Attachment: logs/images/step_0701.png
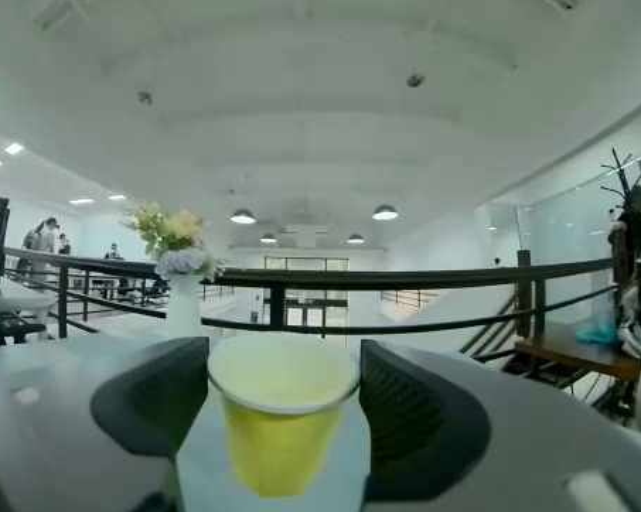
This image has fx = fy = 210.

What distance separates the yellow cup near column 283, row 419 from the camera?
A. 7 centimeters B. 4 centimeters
A.
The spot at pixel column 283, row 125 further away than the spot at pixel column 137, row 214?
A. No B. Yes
B.
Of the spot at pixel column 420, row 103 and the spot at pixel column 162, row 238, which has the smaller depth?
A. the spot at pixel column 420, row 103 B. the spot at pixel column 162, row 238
B.
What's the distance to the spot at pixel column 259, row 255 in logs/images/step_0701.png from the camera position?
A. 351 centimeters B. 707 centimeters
B.
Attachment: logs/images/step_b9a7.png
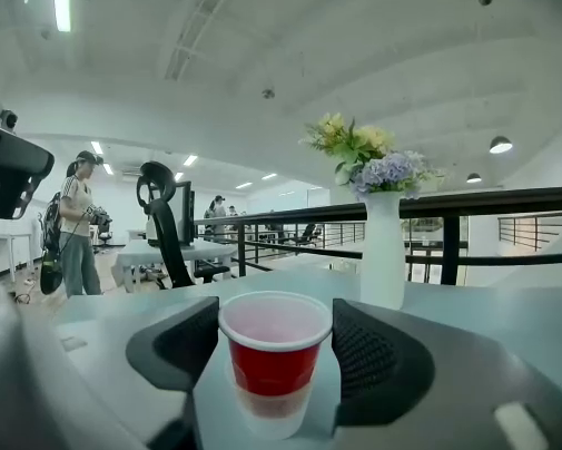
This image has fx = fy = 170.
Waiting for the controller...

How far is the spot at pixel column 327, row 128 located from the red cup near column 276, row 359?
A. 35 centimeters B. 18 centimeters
A.
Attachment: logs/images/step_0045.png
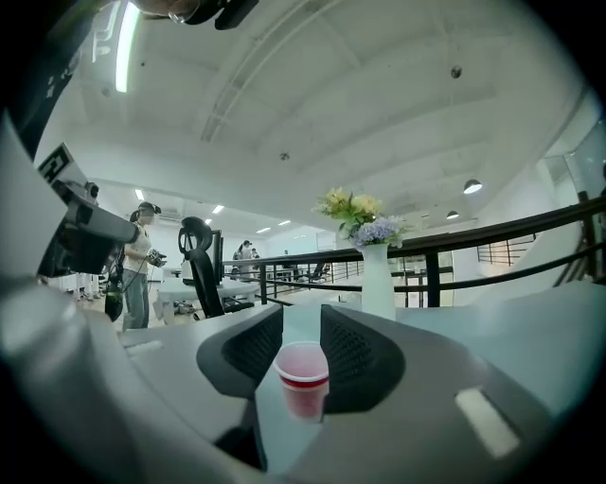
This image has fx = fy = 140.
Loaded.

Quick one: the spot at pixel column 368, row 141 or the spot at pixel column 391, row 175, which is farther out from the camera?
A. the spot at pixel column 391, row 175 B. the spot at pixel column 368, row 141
A.
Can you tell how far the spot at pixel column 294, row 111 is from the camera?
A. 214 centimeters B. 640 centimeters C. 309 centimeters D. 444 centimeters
A.
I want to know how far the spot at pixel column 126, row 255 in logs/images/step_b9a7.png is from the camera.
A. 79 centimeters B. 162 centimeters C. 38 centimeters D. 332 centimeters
A.
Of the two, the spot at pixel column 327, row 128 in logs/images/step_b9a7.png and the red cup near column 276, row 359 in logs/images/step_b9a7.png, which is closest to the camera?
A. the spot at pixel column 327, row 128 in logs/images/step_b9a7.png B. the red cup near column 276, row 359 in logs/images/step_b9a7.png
B.
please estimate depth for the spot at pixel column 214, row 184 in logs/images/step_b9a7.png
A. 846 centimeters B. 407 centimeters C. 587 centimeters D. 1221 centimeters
C.
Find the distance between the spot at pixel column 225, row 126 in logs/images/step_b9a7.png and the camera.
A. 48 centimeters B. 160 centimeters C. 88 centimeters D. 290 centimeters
D.
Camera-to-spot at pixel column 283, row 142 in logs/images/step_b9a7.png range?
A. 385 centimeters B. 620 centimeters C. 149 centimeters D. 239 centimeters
A.
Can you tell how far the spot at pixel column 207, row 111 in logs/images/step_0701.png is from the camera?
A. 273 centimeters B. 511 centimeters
A.
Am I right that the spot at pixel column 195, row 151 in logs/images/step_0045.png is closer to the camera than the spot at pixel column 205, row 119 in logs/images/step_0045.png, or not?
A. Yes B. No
B.
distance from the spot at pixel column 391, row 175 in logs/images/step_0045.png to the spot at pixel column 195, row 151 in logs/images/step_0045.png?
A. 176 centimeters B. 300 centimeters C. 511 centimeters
C.
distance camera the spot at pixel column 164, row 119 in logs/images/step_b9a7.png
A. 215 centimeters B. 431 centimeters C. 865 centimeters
A.
